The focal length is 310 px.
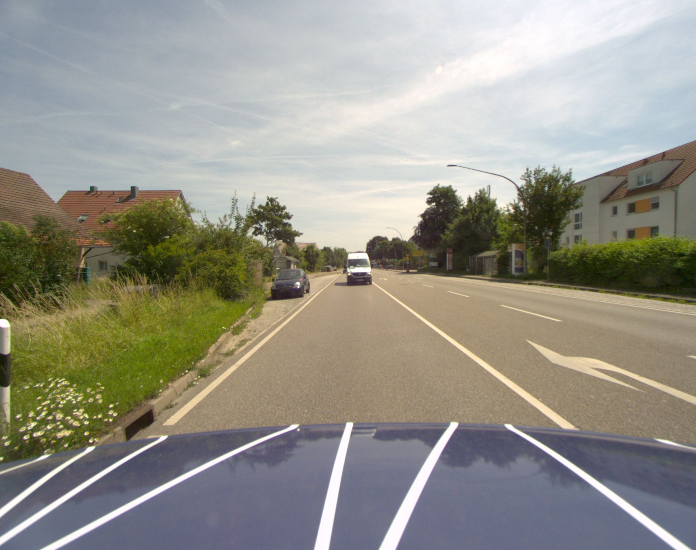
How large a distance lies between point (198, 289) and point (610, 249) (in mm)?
20369

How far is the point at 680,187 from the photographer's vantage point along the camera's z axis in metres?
27.6

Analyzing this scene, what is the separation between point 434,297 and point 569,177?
19.4 m

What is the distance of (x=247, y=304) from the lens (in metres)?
11.9

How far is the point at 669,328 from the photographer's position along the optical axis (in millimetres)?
7233

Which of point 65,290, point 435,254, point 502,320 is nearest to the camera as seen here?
point 502,320

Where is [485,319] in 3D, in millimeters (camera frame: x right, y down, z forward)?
(3934, 1270, 8842)

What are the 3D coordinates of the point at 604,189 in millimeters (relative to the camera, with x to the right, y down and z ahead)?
(29908, -9947, 35611)

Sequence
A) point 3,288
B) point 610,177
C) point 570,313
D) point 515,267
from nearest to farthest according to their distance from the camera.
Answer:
point 570,313 < point 3,288 < point 515,267 < point 610,177

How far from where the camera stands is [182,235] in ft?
48.8

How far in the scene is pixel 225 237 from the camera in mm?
13388

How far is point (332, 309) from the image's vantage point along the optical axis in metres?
12.0

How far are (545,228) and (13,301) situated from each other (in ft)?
116

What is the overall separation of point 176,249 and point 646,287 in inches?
844

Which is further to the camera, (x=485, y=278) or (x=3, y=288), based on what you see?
(x=485, y=278)

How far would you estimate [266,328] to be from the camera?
9196mm

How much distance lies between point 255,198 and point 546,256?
2268 centimetres

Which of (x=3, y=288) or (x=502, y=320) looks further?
(x=3, y=288)

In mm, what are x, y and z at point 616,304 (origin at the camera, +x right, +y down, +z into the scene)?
(9491, 1055, 10902)

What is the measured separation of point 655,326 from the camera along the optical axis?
24.3 ft

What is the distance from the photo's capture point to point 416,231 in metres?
52.4

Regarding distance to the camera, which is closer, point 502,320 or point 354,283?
point 502,320

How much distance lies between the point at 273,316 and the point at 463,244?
1333 inches
